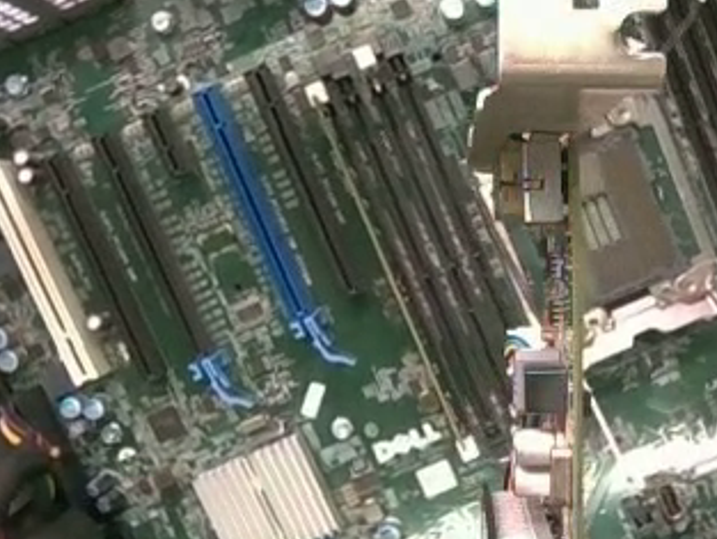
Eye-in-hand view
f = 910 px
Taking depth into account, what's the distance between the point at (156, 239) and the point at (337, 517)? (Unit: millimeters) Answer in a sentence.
The real-world distance between the point at (156, 239) and the point at (337, 517) is approximately 125 millimeters.

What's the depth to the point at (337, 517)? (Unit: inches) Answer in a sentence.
Along the camera's viewing axis, the point at (337, 517) is 13.8 inches out.

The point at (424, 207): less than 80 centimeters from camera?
Yes.

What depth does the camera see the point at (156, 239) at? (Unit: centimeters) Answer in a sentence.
The point at (156, 239) appears at a camera distance of 34.6 centimeters.

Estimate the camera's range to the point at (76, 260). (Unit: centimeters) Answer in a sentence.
The estimated depth of the point at (76, 260) from the camera is 35.7 centimeters.

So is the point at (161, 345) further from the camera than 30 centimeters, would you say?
Yes.

